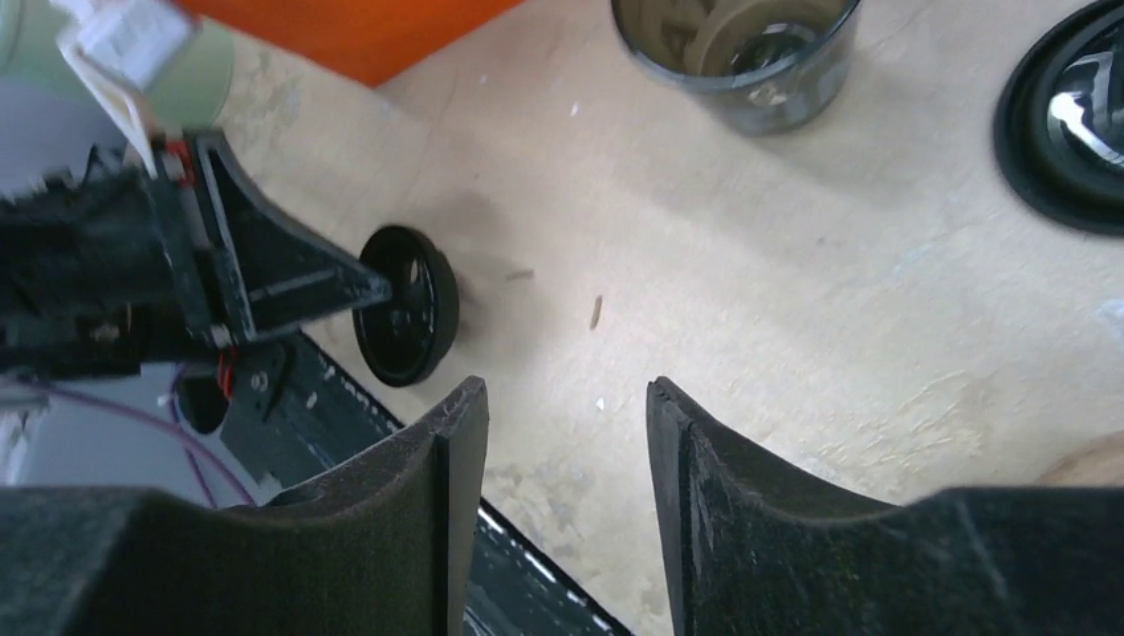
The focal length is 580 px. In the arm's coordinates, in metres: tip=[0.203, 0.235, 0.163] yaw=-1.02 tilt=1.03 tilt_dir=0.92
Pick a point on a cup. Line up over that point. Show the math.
Cup: at (750, 53)
Spot straight below the gripper: (731, 366)
Gap right in the picture ≈ 0.014 m
Gap up in the picture ≈ 0.151 m
Picture right, in the arm's axes = (cos(yaw), sin(yaw)) = (cos(-1.02), sin(-1.02)) = (0.523, -0.852)
Picture up, in the arm's axes = (-sin(yaw), cos(yaw)) = (0.852, 0.523)
Move = gap right · picture right + gap up · picture up = 0.014 · (0.523, -0.852) + 0.151 · (0.852, 0.523) = (0.136, 0.067) m
Goal = tip + move = (0.203, 0.235) + (0.136, 0.067) = (0.339, 0.302) m
Distance to move = √(0.136² + 0.067²) = 0.152 m
Lined up already (within 0.02 m)? 0.152 ≥ 0.02, so no
